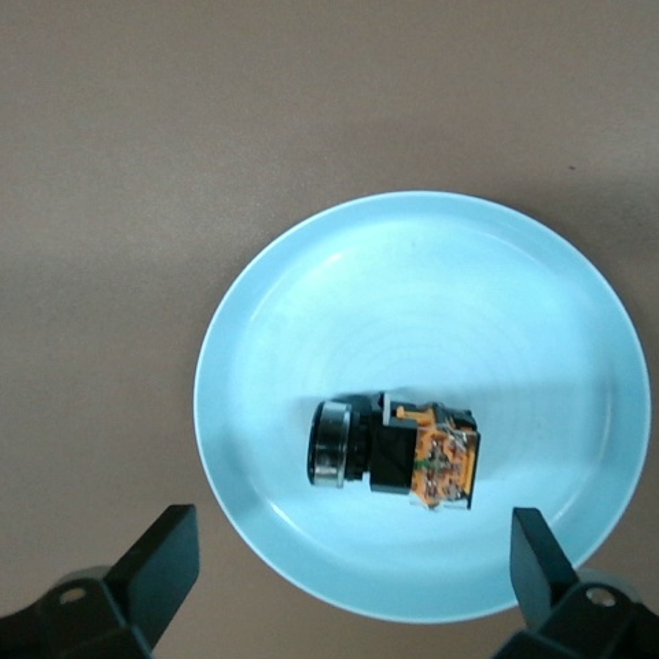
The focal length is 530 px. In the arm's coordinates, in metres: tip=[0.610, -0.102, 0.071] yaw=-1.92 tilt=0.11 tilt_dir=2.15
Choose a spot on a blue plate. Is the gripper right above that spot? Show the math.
Blue plate: pixel (356, 290)
Going straight down, the gripper lands at: (369, 472)
Offset right in the picture ≈ -0.006 m
Offset up in the picture ≈ 0.070 m
Picture right, in the arm's axes = (cos(yaw), sin(yaw)) = (cos(-1.92), sin(-1.92)) = (-0.342, -0.940)
Picture up, in the arm's axes = (-sin(yaw), cos(yaw)) = (0.940, -0.342)
Move = offset right × picture right + offset up × picture up = -0.006 × (-0.342, -0.940) + 0.070 × (0.940, -0.342) = (0.068, -0.018) m
Goal = tip + move = (0.610, -0.102) + (0.068, -0.018) = (0.678, -0.120) m
Distance to move = √(0.068² + (-0.018)²) = 0.070 m
Lined up (within 0.02 m)? 0.070 ≥ 0.02, so no
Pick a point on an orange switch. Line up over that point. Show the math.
Orange switch: pixel (394, 456)
Going straight down, the gripper lands at: (369, 472)
Offset right in the picture ≈ 0.010 m
Offset up in the picture ≈ 0.007 m
Picture right, in the arm's axes = (cos(yaw), sin(yaw)) = (cos(-1.92), sin(-1.92)) = (-0.342, -0.940)
Picture up, in the arm's axes = (-sin(yaw), cos(yaw)) = (0.940, -0.342)
Move = offset right × picture right + offset up × picture up = 0.010 × (-0.342, -0.940) + 0.007 × (0.940, -0.342) = (0.003, -0.012) m
Goal = tip + move = (0.610, -0.102) + (0.003, -0.012) = (0.613, -0.114) m
Distance to move = √(0.003² + (-0.012)²) = 0.012 m
Lined up already (within 0.02 m)? 0.012 < 0.02, so yes
